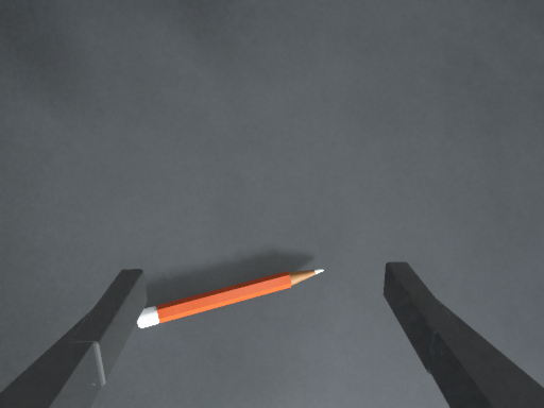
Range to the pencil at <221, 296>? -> around 20.8 cm
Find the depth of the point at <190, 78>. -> around 24.1 cm
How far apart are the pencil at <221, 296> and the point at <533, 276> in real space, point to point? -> around 20.7 cm
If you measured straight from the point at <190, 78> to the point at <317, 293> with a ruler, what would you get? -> around 15.3 cm
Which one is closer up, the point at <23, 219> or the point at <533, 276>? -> the point at <23, 219>
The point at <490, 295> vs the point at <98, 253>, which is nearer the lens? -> the point at <98, 253>
